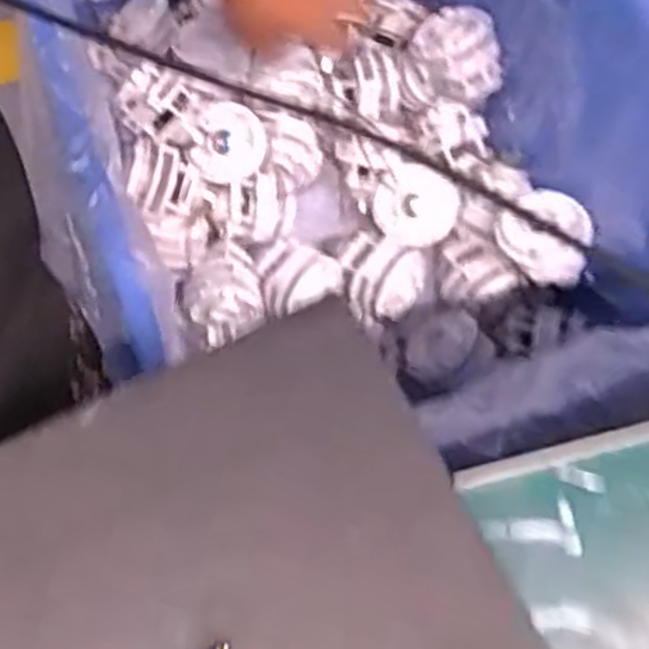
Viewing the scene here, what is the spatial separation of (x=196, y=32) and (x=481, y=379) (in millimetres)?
378

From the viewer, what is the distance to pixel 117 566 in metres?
0.298

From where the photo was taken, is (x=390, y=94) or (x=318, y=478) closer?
(x=318, y=478)

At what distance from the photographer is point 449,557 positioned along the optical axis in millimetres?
317

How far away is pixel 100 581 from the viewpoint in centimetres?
29.6

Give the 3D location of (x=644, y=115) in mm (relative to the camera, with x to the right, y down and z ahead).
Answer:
(226, -155, 660)

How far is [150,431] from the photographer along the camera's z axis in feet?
1.009

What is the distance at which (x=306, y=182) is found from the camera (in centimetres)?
78.8

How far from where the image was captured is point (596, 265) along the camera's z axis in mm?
743

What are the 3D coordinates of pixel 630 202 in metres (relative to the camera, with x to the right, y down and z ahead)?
(0.226, -0.098, 0.702)

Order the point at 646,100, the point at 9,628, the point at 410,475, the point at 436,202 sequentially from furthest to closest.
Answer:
the point at 436,202, the point at 646,100, the point at 410,475, the point at 9,628

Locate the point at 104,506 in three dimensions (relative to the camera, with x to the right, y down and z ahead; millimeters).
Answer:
(-79, 64, 302)

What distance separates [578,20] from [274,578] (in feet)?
1.732

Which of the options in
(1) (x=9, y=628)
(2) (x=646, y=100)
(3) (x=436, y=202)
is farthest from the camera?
(3) (x=436, y=202)

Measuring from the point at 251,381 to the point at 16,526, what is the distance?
0.097 m

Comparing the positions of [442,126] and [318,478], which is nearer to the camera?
[318,478]

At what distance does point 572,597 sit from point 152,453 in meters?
0.151

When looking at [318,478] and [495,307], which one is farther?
[495,307]

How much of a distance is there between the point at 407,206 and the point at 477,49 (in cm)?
14.7

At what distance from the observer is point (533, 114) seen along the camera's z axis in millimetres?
765

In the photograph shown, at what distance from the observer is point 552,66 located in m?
0.721

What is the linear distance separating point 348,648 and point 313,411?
0.076 meters

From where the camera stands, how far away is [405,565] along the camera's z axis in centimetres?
31.4
